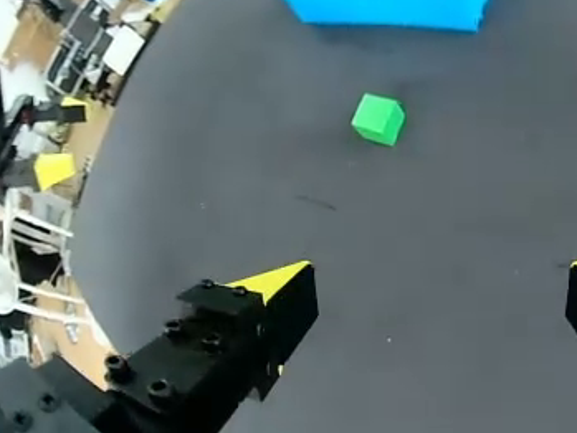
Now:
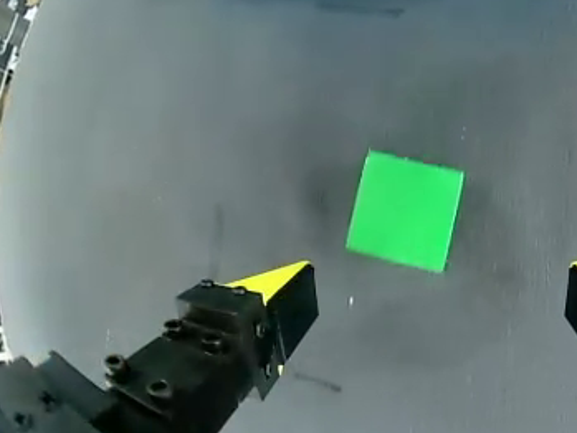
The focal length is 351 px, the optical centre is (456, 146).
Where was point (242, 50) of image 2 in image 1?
[327, 66]
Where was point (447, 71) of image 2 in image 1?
[411, 76]
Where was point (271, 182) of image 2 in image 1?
[334, 117]
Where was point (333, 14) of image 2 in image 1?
[369, 53]
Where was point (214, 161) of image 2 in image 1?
[308, 110]
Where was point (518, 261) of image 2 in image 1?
[426, 148]
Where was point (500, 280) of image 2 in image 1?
[417, 155]
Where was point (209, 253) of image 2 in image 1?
[297, 148]
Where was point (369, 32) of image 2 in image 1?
[383, 61]
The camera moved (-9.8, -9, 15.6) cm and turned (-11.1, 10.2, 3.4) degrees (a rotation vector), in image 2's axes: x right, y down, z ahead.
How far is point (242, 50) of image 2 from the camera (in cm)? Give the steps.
In image 1: (327, 66)
Lens distortion: too large to triangulate
Depth by eye ≈ 13.7 cm
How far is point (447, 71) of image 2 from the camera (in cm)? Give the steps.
In image 1: (411, 76)
Lens distortion: small
Without the rotation = (411, 76) rotated by (11.1, -10.2, -3.4) degrees = (333, 2)
Parallax in x = 333 - 447 = -114 px
Pixels from centre = 333 - 456 = -123 px
Depth = (focal length × move right - pixels from centre × move ahead) / parallax = (351 × (-9.8) - (-123) × 15.6) / (-114) = (-3439.8 - (-1918.8)) / (-114) = -1521 / (-114) = 13.3 cm
